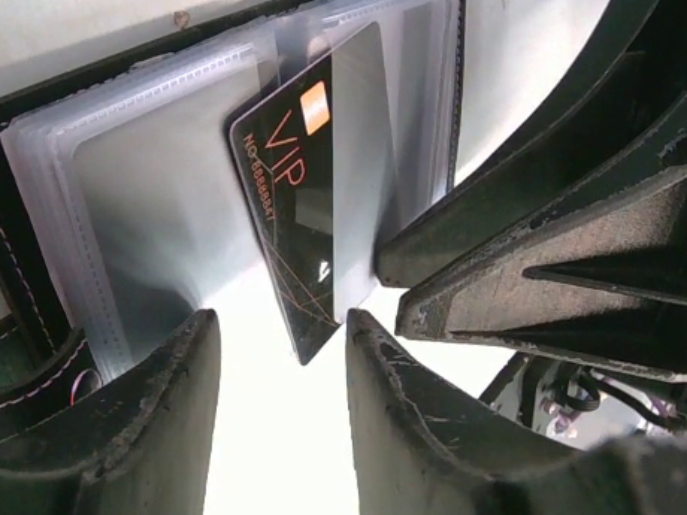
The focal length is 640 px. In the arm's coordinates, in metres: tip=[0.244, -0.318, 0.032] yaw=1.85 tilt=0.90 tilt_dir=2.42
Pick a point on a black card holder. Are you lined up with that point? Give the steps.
Black card holder: pixel (29, 351)
Going straight down, the gripper lands at: (233, 299)
Error right in the picture ≈ -0.048 m
Error up in the picture ≈ 0.006 m (measured in the arm's xy plane; from this camera angle, the point appears below the landing spot)
Picture right, in the arm's axes = (cos(yaw), sin(yaw)) = (cos(1.85), sin(1.85)) = (-0.276, 0.961)
Picture up, in the arm's axes = (-sin(yaw), cos(yaw)) = (-0.961, -0.276)
Move = error right × picture right + error up × picture up = -0.048 × (-0.276, 0.961) + 0.006 × (-0.961, -0.276) = (0.007, -0.048) m
Target = tip + move = (0.244, -0.318) + (0.007, -0.048) = (0.251, -0.366) m
Distance to move = √(0.007² + (-0.048)²) = 0.049 m
Lined up (within 0.02 m)? 0.049 ≥ 0.02, so no
